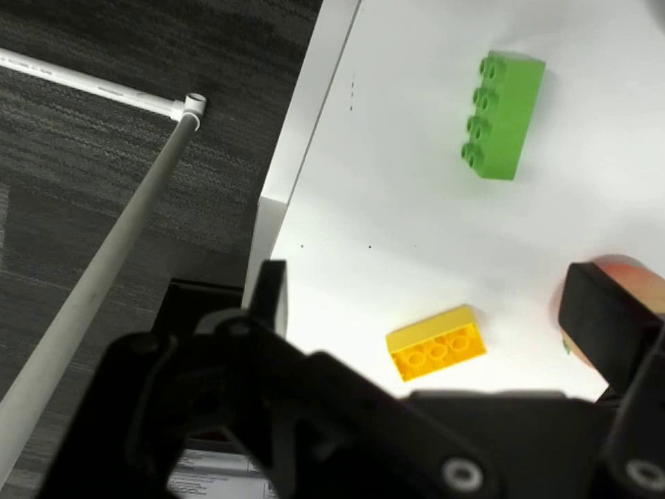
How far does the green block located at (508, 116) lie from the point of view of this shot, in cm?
26.6 cm

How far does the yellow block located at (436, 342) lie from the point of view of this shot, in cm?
35.7 cm

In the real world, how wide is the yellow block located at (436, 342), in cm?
3.7 cm

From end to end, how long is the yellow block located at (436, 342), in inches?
2.5 in

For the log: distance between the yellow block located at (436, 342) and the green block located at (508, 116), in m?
0.163 m

